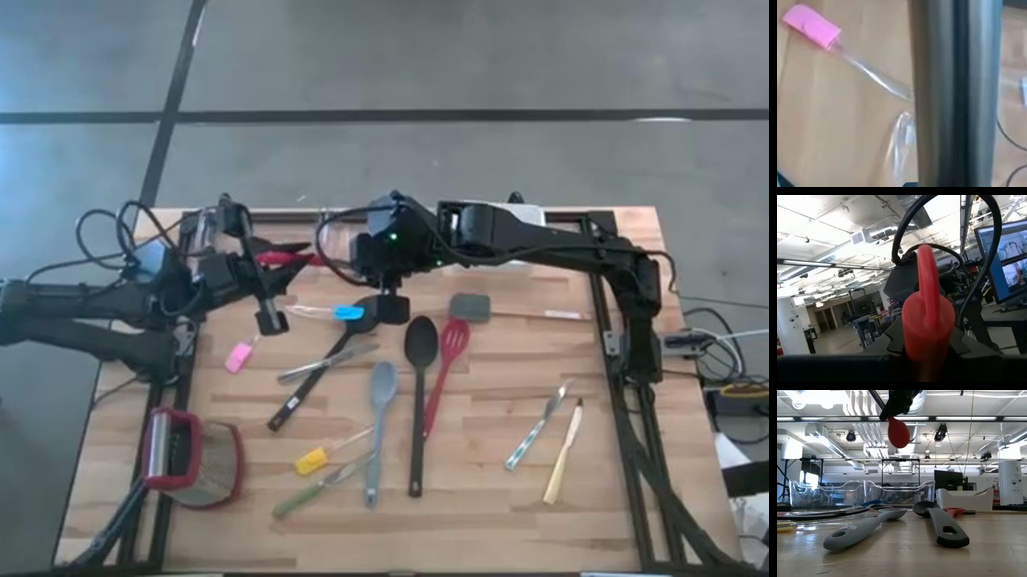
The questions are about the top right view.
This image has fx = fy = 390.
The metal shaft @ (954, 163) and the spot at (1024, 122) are 0.404 metres apart.
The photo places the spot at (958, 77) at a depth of 0.064 metres.
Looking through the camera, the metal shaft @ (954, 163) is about 0.069 metres away.
